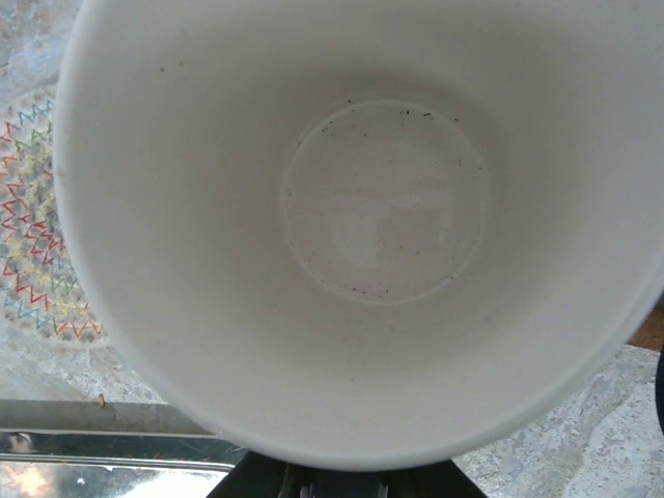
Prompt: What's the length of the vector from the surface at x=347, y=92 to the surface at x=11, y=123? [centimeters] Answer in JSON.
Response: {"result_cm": 14.2}

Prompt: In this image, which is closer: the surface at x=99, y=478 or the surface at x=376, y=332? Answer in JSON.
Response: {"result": "surface at x=376, y=332"}

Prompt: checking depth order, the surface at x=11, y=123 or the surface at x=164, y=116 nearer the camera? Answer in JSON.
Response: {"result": "surface at x=164, y=116"}

